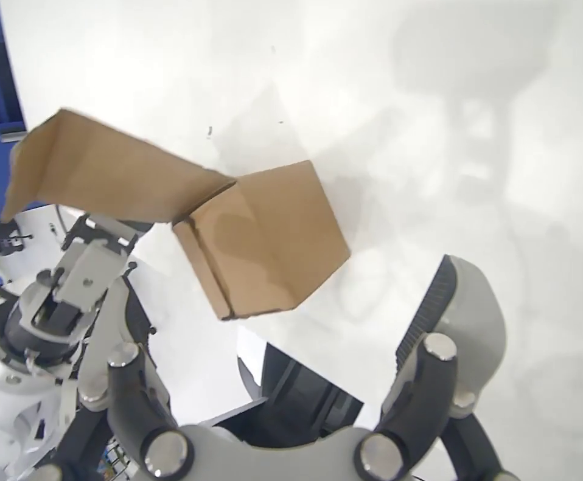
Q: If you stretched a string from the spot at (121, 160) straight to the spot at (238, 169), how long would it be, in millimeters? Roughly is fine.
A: 137
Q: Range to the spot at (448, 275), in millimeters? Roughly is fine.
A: 92
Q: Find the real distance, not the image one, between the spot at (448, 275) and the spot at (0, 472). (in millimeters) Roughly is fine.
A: 389
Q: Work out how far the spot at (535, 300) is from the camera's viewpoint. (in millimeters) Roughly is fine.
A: 173
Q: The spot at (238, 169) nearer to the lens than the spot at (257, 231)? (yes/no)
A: no
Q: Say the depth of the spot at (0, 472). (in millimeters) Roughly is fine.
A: 207
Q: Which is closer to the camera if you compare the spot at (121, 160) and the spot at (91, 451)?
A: spot at (91, 451)
